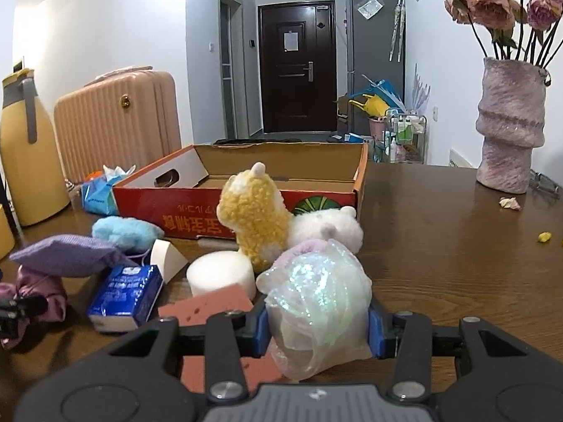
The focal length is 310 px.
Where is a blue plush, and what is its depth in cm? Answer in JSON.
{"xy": [134, 236], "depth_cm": 30.1}
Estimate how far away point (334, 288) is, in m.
0.116
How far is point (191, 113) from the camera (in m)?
2.629
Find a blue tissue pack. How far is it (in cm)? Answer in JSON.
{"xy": [122, 304], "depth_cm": 21.9}
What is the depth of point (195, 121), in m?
2.717
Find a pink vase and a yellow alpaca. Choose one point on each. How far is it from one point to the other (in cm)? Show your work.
Pink vase: pixel (511, 108), depth ≈ 41.9 cm
Yellow alpaca: pixel (250, 208), depth ≈ 25.9 cm
Difference in the image plane ≈ 42.0 cm
Depth difference = 41.9 − 25.9 = 16.0 cm
Total distance = √(difference in the image plane² + depth difference²) = √(42.0² + 16.0²) = 44.9 cm
